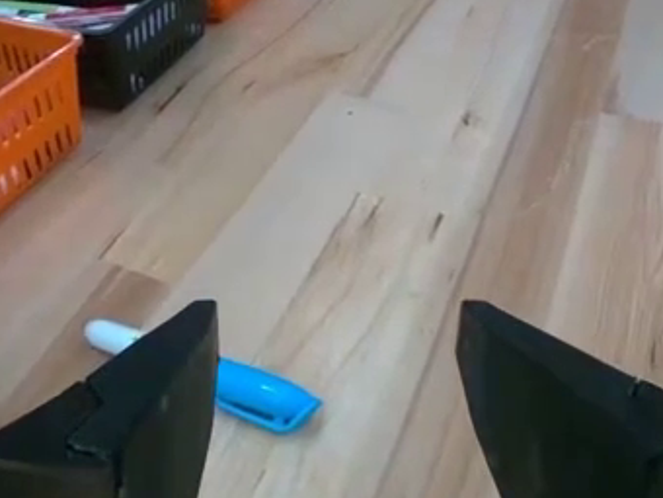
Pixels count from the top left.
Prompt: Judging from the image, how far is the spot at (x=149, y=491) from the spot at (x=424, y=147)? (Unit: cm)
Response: About 25.1 cm, straight-line.

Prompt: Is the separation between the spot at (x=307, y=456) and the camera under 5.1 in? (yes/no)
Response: No

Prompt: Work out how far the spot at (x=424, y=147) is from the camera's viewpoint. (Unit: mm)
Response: Close to 300 mm.

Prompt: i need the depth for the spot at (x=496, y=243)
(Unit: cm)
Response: Estimated at 25.6 cm.

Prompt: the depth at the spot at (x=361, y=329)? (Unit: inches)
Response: Looks like 9.0 in.

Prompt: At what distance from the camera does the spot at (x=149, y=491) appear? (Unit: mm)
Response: The depth is 68 mm.

